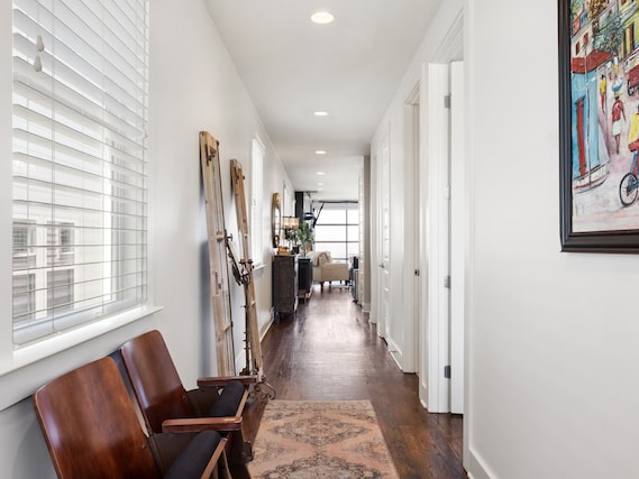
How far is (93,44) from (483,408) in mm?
2113

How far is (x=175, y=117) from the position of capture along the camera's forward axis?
231 cm

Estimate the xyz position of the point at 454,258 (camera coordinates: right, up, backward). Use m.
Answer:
(0.88, -0.12, -3.08)

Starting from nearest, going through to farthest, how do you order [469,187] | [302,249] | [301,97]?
[469,187]
[301,97]
[302,249]

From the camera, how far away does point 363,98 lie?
471 centimetres

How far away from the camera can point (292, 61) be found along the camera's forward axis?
3740 mm

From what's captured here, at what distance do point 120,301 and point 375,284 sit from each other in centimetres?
512

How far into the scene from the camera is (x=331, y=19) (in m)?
3.01

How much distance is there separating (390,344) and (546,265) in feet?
11.8

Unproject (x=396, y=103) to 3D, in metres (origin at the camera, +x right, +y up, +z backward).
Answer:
(0.73, 1.28, -4.47)

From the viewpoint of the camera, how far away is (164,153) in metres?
2.14

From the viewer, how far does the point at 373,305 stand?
265 inches

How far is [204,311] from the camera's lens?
116 inches

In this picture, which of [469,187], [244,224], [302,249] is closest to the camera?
[469,187]

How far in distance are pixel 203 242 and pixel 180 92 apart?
0.94 meters

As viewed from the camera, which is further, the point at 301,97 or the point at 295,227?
the point at 295,227

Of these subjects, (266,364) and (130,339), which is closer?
(130,339)

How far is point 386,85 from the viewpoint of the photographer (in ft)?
14.2

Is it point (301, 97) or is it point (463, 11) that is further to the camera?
point (301, 97)

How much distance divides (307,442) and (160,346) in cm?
122

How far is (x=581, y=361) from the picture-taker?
1.32 m

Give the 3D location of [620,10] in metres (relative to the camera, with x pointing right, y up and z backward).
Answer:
(0.71, 0.54, -1.12)

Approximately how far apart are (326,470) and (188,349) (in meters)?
0.95
